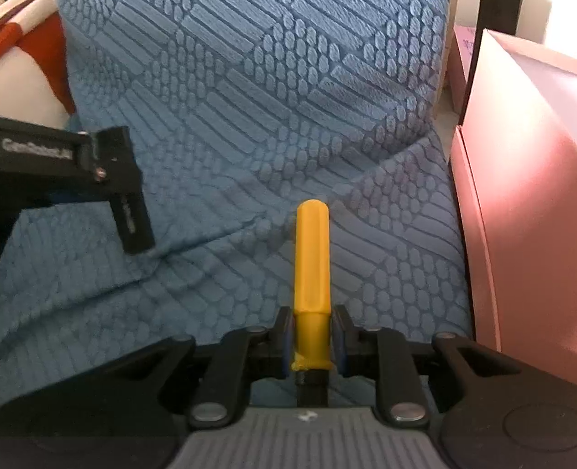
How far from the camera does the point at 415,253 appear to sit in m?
0.220

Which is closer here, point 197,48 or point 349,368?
point 349,368

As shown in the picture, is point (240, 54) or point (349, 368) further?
point (240, 54)

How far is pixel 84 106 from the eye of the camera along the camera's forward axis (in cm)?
25.4

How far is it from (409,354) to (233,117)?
0.737 feet

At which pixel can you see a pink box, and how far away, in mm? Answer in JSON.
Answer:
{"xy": [569, 234], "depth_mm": 96}

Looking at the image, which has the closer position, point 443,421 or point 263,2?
point 443,421

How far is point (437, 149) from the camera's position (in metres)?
0.234

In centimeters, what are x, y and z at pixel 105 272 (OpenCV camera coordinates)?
(-14.5, 3.0, 23.9)

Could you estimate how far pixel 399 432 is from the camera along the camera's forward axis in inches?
1.97

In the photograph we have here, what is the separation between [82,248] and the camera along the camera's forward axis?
253 millimetres

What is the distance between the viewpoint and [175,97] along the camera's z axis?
245 millimetres

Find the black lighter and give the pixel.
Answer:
(133,220)

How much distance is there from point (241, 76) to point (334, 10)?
0.271 feet

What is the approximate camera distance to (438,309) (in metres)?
0.192

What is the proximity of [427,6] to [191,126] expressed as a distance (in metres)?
0.199

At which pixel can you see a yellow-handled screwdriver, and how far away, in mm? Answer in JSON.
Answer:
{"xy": [312, 261], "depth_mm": 139}

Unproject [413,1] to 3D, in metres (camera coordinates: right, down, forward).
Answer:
(0.075, -0.146, 0.164)

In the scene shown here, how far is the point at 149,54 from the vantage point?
221mm

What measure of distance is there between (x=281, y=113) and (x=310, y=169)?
5.0 centimetres
